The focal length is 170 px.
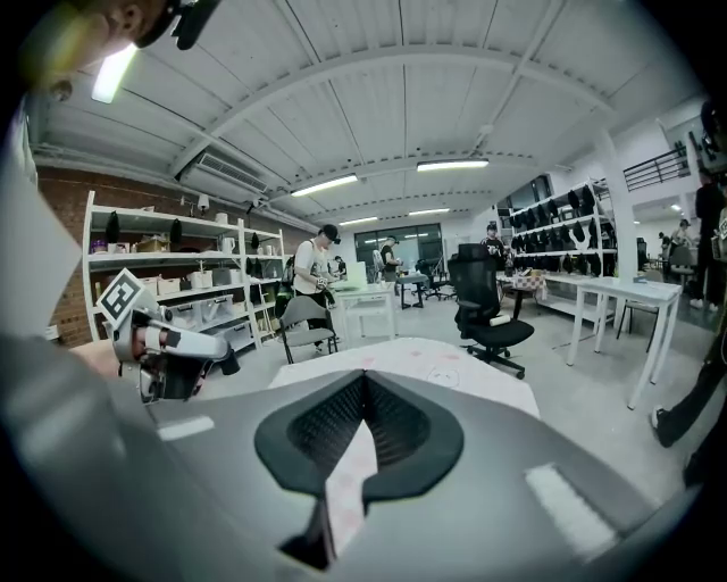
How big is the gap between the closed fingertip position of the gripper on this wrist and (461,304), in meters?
1.295

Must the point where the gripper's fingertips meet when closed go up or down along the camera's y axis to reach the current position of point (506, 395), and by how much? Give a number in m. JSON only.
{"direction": "down", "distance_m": 0.176}

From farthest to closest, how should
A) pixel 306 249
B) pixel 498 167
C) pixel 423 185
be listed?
pixel 423 185, pixel 498 167, pixel 306 249

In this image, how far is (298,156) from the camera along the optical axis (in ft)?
7.098

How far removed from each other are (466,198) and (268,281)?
17.279ft

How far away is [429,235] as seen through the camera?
4781 millimetres

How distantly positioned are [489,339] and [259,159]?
3491mm

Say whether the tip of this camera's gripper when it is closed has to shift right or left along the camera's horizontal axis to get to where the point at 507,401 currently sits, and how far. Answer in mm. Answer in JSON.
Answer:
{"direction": "right", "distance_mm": 287}

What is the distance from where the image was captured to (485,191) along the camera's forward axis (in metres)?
3.691

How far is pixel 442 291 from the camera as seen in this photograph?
15.267 ft

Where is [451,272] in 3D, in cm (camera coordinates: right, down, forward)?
(75.8, -12.3, 144.2)

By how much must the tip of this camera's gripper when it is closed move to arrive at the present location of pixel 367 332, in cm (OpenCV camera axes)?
(2.0, 68.1, 254.9)

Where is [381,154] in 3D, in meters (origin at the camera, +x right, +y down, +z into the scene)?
(0.233, -2.129, 2.372)

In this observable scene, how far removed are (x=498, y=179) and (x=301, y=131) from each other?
4.044 m

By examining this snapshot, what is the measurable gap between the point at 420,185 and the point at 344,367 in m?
4.190

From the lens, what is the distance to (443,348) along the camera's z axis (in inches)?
20.73

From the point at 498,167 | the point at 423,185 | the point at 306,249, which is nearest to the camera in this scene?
the point at 306,249

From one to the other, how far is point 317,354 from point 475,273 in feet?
6.501

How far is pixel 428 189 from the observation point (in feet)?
12.218

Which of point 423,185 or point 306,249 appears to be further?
point 423,185

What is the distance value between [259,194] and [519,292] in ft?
13.169

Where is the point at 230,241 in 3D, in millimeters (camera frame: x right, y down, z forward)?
(-1960, -638, 2049)

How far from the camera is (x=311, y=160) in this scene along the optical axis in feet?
7.661

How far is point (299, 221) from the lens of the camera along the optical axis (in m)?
4.056

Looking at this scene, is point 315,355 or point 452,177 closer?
point 315,355

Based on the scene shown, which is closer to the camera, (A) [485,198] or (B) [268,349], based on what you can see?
(B) [268,349]

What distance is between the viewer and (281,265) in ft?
10.689
